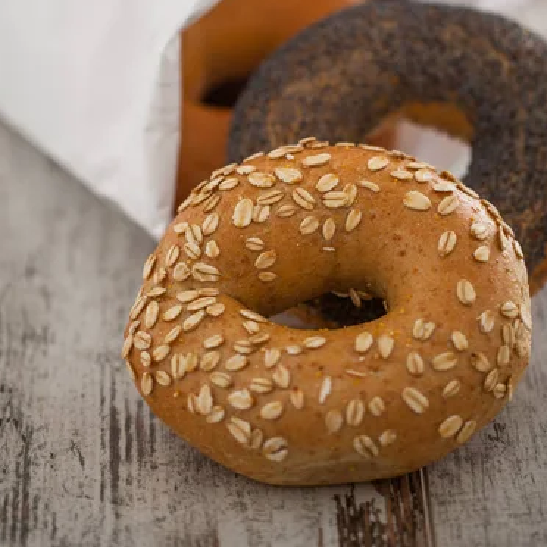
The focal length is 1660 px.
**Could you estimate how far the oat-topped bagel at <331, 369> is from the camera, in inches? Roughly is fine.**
16

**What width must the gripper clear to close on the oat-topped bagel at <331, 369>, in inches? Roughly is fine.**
4

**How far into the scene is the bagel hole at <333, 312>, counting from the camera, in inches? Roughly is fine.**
18

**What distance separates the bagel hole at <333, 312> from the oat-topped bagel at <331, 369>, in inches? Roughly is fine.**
2

